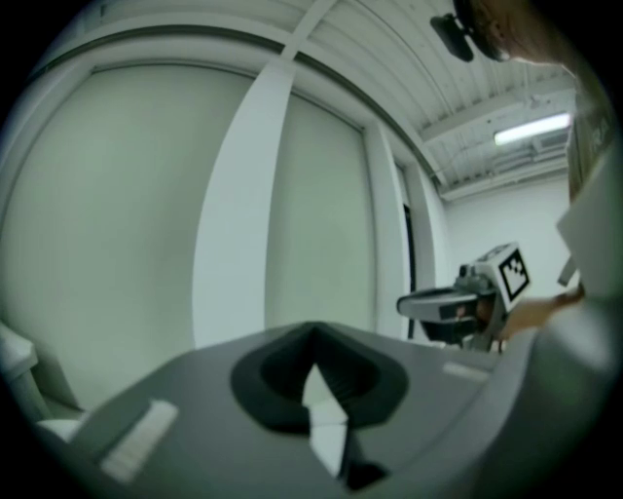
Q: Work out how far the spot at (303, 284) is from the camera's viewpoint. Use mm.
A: 667 millimeters.
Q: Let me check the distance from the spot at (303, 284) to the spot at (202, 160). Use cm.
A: Looks like 69.4 centimeters.
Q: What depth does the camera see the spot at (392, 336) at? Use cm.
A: It's about 80.2 centimeters away.
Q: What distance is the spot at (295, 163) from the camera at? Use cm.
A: That's 72.3 centimeters.
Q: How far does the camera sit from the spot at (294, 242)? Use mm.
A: I'd say 670 millimeters.
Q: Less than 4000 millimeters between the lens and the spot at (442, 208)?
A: yes
